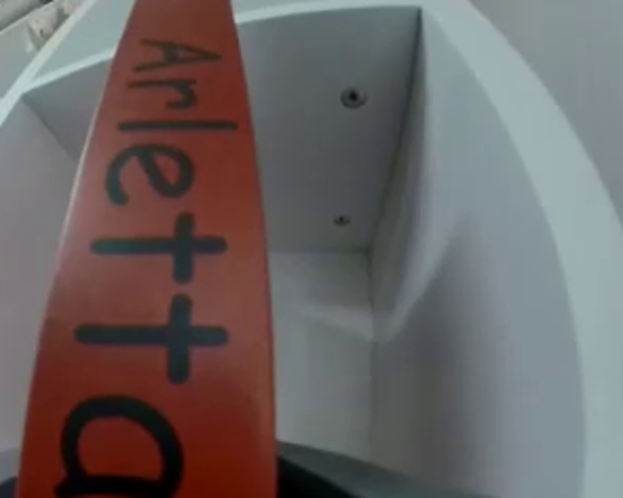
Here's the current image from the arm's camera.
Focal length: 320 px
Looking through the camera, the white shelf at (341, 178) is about 27.1 cm away.
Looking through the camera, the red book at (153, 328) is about 5.3 cm away.
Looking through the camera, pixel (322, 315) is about 33.0 cm away.
